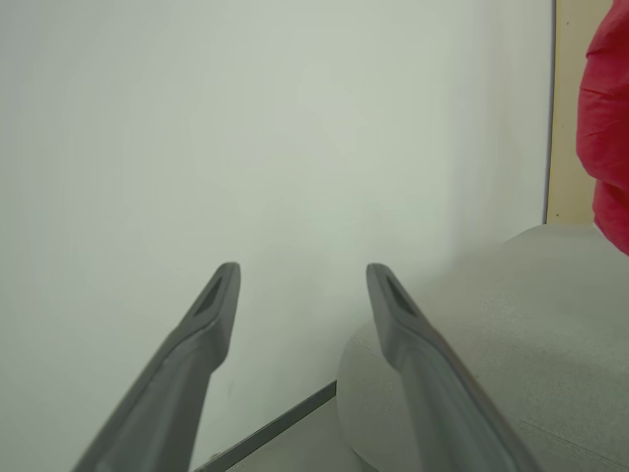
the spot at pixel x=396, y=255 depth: 40.3 inches.
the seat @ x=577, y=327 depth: 19.3 inches.
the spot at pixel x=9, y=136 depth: 18.2 inches.
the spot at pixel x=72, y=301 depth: 20.7 inches.
